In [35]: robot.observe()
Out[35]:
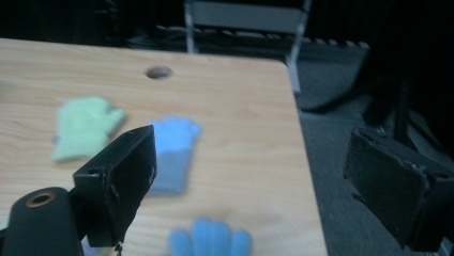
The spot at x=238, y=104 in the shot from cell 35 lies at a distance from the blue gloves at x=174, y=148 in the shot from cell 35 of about 142 mm.
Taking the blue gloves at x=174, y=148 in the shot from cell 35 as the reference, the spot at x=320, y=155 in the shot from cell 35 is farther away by 814 mm.
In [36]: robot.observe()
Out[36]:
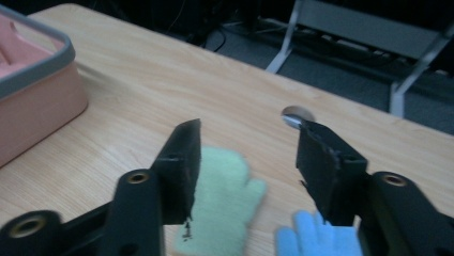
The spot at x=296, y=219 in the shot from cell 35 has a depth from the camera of 242 mm.
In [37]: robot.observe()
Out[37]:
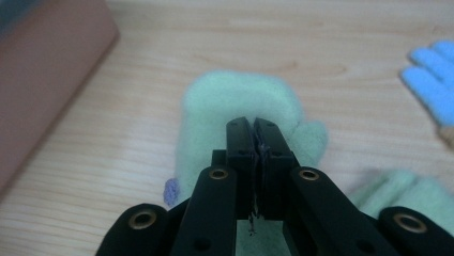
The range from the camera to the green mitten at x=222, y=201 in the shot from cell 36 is 220 mm.
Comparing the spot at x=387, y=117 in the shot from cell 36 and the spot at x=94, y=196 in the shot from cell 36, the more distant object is the spot at x=387, y=117 in the shot from cell 36.
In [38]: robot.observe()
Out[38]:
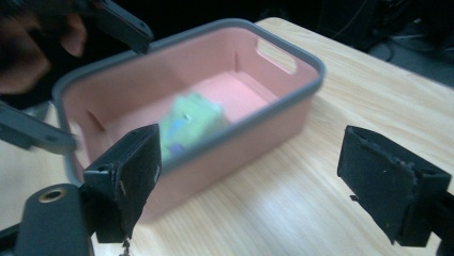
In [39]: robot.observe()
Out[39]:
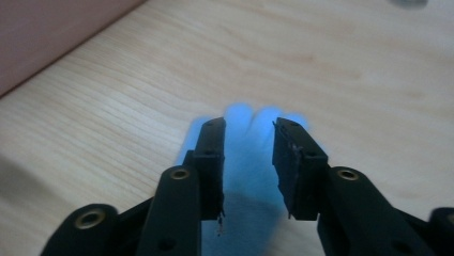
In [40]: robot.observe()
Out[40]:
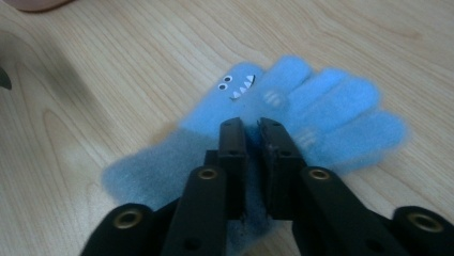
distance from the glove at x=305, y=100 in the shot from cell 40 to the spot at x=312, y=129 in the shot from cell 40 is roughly 15 mm
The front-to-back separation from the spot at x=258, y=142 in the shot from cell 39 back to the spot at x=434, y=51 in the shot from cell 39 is 61 mm.
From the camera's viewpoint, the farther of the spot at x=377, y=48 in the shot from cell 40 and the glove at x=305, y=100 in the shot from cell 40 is the spot at x=377, y=48 in the shot from cell 40.
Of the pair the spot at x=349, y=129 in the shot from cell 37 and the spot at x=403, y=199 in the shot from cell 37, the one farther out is the spot at x=349, y=129 in the shot from cell 37.
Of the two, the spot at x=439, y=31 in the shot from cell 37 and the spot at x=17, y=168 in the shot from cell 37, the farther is the spot at x=439, y=31 in the shot from cell 37.
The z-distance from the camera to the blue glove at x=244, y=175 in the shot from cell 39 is 139 mm.
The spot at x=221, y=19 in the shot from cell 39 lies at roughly 240 mm from the camera.
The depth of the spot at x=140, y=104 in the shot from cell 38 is 350 mm.
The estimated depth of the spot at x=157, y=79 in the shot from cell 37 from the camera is 214 mm.
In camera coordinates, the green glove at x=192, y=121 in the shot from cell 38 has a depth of 263 mm.
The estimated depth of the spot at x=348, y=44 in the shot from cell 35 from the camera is 2004 mm.
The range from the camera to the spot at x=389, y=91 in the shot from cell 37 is 187 mm.
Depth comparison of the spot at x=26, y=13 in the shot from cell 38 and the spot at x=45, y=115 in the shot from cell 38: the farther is the spot at x=45, y=115 in the shot from cell 38.
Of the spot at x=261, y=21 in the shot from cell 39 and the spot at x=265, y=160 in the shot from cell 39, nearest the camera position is the spot at x=265, y=160 in the shot from cell 39.
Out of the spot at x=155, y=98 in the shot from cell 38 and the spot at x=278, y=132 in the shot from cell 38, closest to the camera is the spot at x=278, y=132 in the shot from cell 38.
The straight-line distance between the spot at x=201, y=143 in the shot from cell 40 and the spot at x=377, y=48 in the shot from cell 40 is 142 mm.
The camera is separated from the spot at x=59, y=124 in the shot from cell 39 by 165 mm.
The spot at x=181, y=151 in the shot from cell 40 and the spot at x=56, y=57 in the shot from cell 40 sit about 131 mm from each other.
